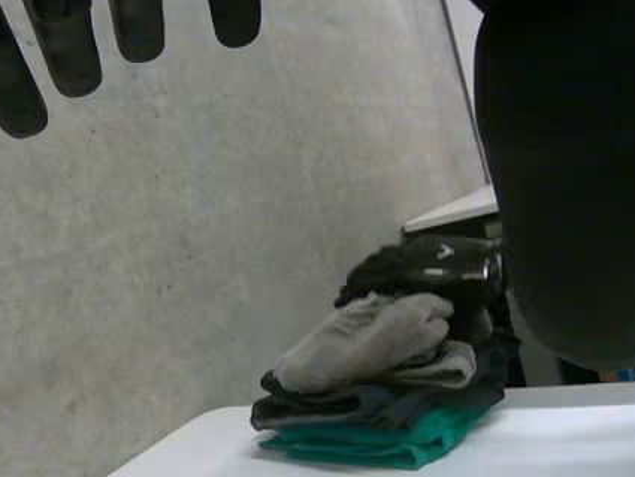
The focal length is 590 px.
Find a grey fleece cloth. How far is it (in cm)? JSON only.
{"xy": [368, 337], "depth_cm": 57.4}
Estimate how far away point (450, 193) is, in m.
2.158
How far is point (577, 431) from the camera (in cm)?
53.7
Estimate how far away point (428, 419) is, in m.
0.551
